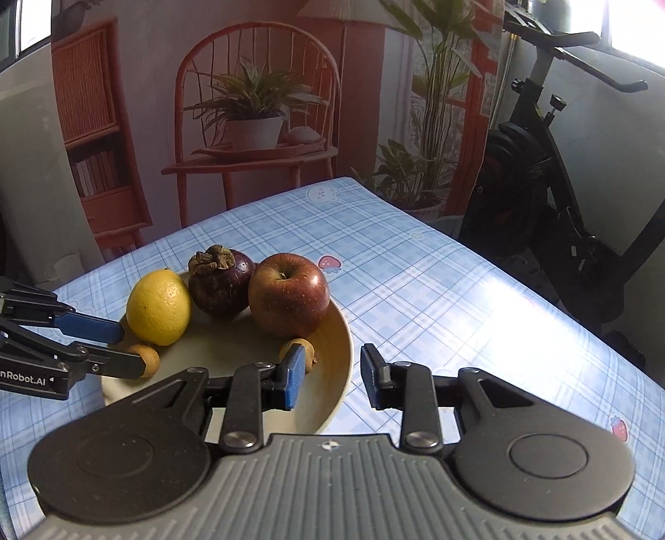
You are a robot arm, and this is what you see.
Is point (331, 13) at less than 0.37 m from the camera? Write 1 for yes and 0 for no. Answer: 0
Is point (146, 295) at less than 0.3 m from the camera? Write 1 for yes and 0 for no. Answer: 1
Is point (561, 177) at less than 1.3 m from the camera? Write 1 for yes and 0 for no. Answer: 1
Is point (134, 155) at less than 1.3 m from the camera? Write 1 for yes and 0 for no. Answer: 1
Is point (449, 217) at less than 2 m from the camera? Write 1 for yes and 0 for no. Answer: 1
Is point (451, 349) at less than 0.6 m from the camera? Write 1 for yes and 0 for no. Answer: 1
